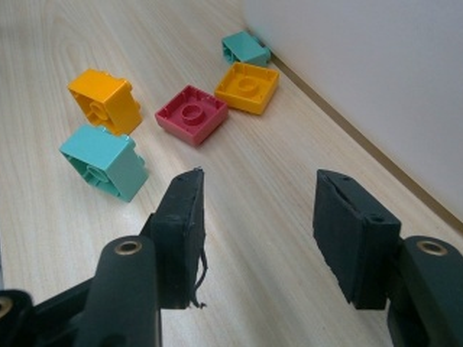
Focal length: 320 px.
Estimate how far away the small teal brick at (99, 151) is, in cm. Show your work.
Actual size ≈ 4.3 cm
Opposite edges: (78, 129), (138, 190)
Apparent size = √((138 - 78)² + (190 - 129)²) = 86 px
Distance = focal length · actual size / apparent size = 320 · 4.3 / 86 = 16.0 cm
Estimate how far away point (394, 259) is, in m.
0.065
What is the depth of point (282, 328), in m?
0.130
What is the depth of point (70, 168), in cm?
18.7
